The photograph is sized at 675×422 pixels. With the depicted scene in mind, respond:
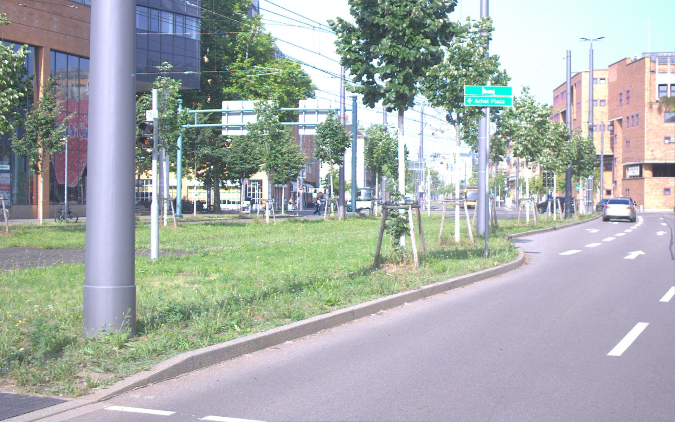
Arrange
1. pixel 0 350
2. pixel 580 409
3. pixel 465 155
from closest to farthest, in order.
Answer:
pixel 580 409, pixel 0 350, pixel 465 155

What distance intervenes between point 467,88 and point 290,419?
76.9 ft

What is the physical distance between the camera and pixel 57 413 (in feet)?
25.6

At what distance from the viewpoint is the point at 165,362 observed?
9666mm

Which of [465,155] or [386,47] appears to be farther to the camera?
[465,155]

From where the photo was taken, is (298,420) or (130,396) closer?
(298,420)

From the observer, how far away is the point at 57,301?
15152mm

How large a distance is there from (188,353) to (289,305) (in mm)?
3360

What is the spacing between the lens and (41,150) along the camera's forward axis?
59628 mm

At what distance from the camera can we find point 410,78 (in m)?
19.8

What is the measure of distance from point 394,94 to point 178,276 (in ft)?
15.2

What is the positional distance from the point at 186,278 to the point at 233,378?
994 centimetres

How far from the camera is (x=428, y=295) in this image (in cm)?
1596

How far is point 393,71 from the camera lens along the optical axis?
19.6m

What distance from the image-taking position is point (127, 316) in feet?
36.0

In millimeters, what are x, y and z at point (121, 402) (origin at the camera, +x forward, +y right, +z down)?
(8329, -1478, 1345)

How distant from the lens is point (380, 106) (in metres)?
20.1

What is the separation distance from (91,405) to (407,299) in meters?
7.38

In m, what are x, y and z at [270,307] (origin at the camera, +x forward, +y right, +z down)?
(13.76, -0.74, 1.15)

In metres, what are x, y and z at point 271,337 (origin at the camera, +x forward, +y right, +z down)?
(11.06, -0.59, 1.19)

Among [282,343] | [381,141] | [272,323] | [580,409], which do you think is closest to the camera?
[580,409]

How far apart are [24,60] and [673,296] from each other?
24023 mm

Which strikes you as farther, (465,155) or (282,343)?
(465,155)
